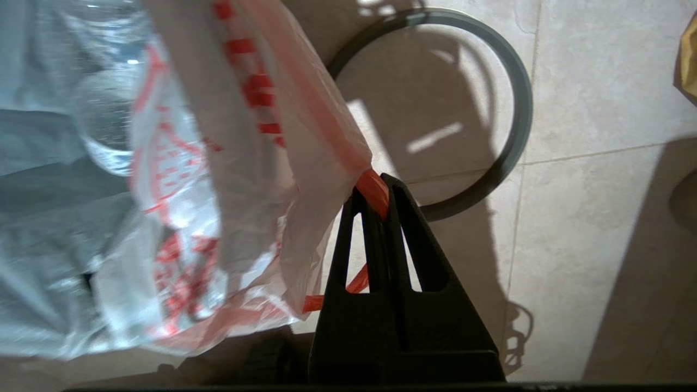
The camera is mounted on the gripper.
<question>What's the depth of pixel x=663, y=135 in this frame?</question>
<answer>roughly 43.4 cm</answer>
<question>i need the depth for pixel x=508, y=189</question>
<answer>roughly 47.1 cm</answer>
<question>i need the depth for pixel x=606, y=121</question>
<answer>roughly 42.2 cm</answer>
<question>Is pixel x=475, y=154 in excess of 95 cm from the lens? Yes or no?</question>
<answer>no</answer>
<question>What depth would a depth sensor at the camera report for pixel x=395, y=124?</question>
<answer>roughly 42.0 cm</answer>
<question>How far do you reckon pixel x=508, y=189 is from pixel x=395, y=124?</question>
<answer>roughly 18.4 cm</answer>
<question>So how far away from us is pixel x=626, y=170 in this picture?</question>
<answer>roughly 46.0 cm</answer>
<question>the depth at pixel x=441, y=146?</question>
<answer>roughly 43.6 cm</answer>
